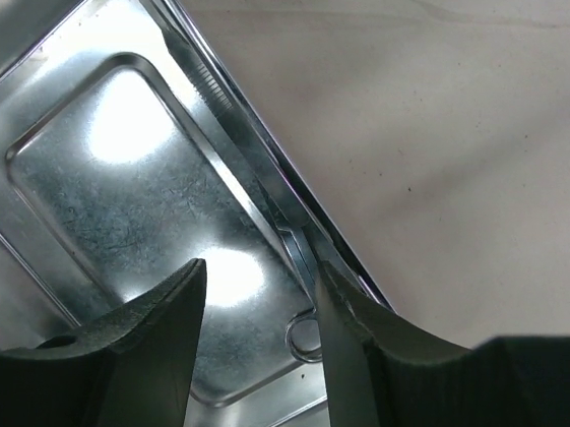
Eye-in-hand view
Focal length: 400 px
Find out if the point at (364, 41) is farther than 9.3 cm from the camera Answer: Yes.
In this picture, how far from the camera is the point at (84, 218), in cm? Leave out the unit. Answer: 19.3
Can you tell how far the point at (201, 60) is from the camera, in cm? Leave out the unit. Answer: 17.0
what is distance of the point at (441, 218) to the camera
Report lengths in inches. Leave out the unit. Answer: 7.1
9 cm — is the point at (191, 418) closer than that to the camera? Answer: No.
